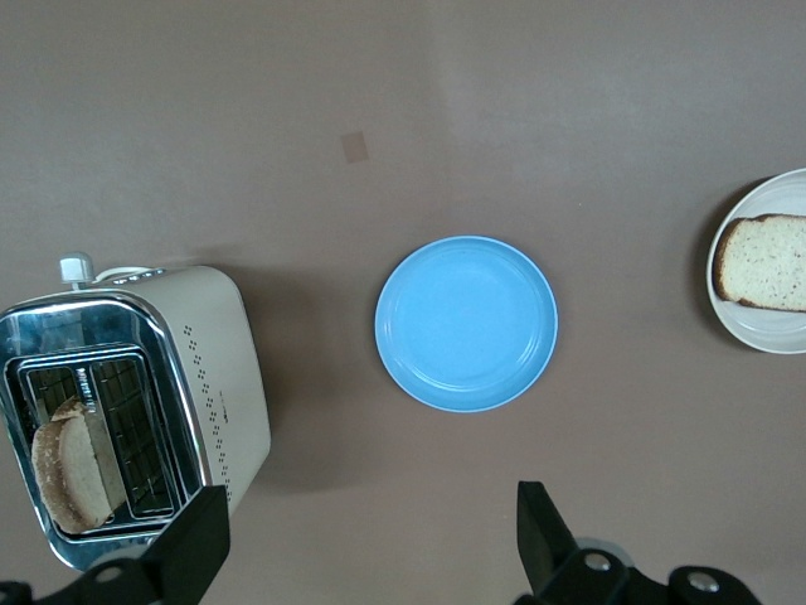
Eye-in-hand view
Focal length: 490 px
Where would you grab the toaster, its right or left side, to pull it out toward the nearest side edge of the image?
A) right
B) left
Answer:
B
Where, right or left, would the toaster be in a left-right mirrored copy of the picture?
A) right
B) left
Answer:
A
